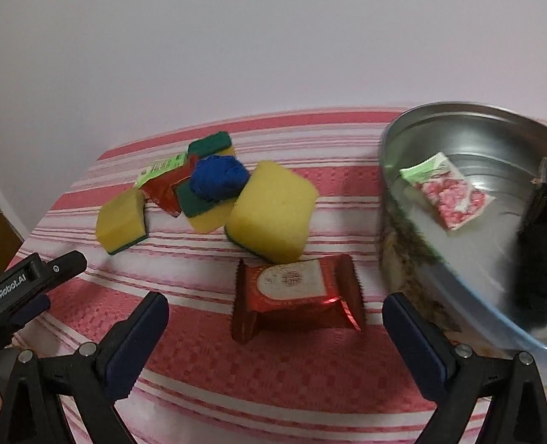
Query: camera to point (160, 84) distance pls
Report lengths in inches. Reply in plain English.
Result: Point (160, 84) sits 16.9 inches from the camera.
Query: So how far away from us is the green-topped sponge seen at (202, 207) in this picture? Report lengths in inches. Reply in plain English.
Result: In camera coordinates, the green-topped sponge seen at (202, 207) has a depth of 9.2 inches.
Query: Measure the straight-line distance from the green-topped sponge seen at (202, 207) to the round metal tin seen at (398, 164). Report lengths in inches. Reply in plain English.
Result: A string stretched from the green-topped sponge seen at (202, 207) to the round metal tin seen at (398, 164) would measure 7.1 inches.
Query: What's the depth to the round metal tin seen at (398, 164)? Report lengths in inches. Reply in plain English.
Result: The distance from the camera to the round metal tin seen at (398, 164) is 8.1 inches.
